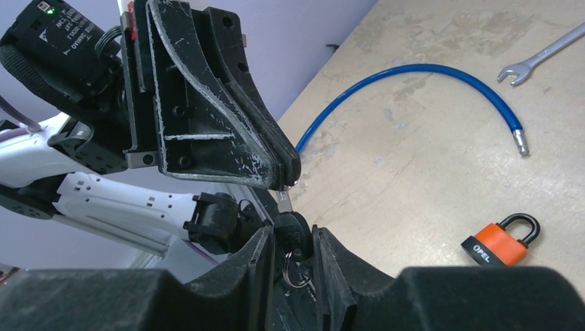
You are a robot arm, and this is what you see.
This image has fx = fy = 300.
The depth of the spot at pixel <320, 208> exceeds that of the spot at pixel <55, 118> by 8.3 in.
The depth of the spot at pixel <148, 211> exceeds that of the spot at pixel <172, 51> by 11.7 in.
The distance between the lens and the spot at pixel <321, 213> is 20.2 in.
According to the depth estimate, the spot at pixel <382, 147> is 19.4 in from the camera.
